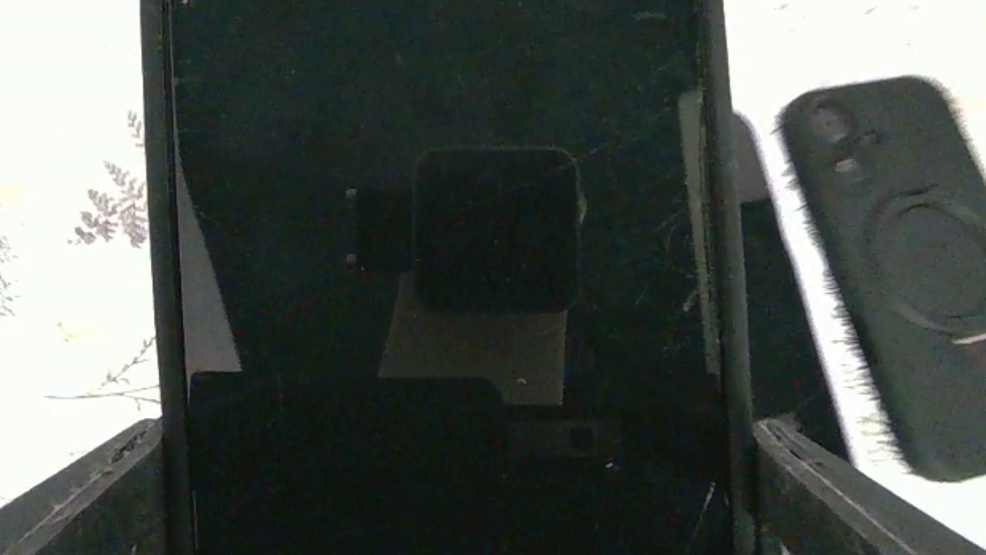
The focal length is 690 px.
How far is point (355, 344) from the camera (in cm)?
8.7
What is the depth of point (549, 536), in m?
0.087
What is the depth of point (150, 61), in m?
0.088
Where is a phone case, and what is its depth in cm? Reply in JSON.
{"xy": [983, 393], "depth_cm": 24.4}
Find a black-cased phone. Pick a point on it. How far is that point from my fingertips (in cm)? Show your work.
Where the fingertips would meet: pixel (463, 458), depth ≈ 9.5 cm
Black-cased phone: pixel (434, 35), depth ≈ 8.8 cm
Ahead = object depth − fingertip depth = 8.8 − 9.5 = -0.7 cm
Right of the fingertips ≈ -0.4 cm
Down from the fingertips ≈ -5.7 cm
Distance = √(ahead² + right² + down²) = √((-0.7)² + (-0.4)² + (-5.7)²) = 5.8 cm
